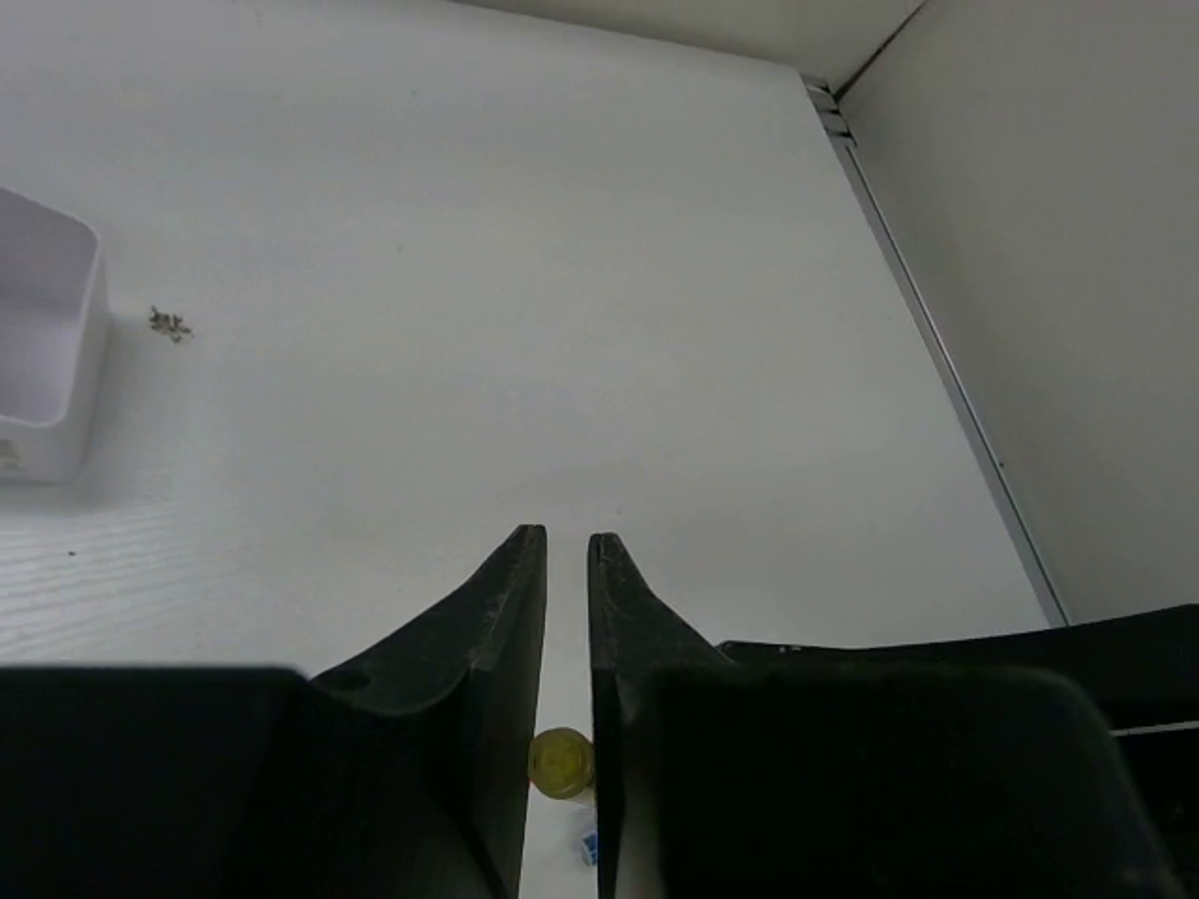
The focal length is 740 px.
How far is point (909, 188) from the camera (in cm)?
79.6
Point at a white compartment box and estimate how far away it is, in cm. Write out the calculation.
Location: (38, 356)
Edges: (55, 208), (55, 482)
Size in the image = 482 - 208 = 274 px
Real size ≈ 11.3 cm
Distance = focal length · real size / size in the image = 740 · 11.3 / 274 = 30.5 cm
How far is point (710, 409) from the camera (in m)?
0.53
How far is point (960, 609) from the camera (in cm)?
58.2
